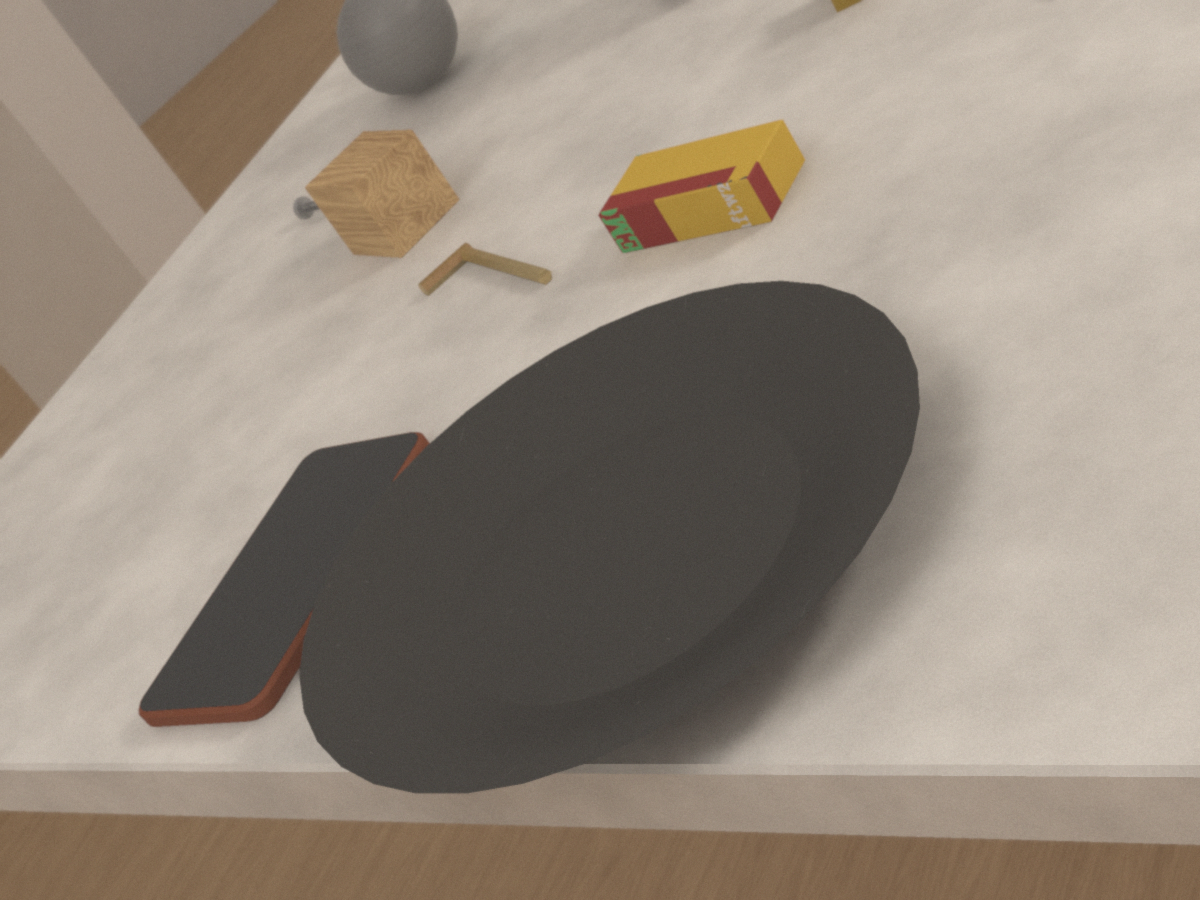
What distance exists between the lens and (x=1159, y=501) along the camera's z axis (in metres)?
0.51

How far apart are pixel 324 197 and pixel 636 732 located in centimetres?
46.3

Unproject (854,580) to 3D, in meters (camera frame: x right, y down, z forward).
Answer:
(0.074, 0.038, 0.555)

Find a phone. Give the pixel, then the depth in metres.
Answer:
(274, 589), 0.712 metres

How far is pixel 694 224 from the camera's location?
0.76 metres

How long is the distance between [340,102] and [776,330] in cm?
55.2

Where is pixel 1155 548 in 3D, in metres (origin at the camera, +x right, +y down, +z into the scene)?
(0.146, 0.026, 0.501)

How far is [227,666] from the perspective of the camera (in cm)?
68.7

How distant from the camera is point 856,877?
1408mm

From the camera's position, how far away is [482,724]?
58.2cm

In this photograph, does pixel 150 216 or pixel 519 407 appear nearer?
pixel 519 407

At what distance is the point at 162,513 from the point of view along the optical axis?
0.83 m

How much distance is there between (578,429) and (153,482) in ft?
0.86

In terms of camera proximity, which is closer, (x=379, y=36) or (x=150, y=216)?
(x=379, y=36)

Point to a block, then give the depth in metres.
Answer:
[382,193], 0.895 metres

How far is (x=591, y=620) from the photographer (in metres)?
0.60

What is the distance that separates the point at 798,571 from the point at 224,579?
275mm

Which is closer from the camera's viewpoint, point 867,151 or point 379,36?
point 867,151

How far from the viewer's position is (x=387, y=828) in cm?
174.4
